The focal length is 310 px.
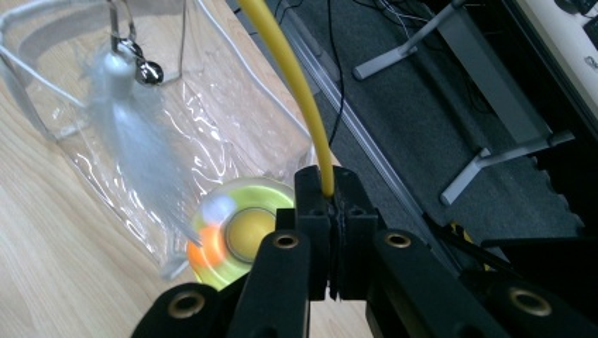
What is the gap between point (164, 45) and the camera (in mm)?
495

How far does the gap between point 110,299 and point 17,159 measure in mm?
209

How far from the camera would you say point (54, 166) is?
392 mm

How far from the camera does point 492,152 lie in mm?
1835

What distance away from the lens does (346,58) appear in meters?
1.576

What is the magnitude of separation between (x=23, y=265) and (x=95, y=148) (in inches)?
6.28

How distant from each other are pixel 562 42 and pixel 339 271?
1321 millimetres

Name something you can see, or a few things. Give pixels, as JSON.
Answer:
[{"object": "small bell", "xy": [151, 72]}]

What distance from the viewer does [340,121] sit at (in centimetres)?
145.8

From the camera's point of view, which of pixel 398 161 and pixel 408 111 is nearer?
pixel 398 161

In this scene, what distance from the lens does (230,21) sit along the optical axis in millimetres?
557

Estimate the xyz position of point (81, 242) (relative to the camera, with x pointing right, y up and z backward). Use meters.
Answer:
(-0.274, -0.094, -0.384)

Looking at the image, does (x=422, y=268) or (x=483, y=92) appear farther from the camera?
(x=483, y=92)

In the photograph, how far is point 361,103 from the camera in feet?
5.039

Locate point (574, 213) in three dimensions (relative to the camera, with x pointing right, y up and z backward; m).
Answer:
(1.845, -0.299, -2.034)

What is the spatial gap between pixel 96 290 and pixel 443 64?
2.049m

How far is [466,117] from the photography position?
1.829 metres

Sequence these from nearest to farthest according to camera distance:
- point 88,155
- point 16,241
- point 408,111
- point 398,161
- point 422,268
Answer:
point 422,268 → point 16,241 → point 88,155 → point 398,161 → point 408,111
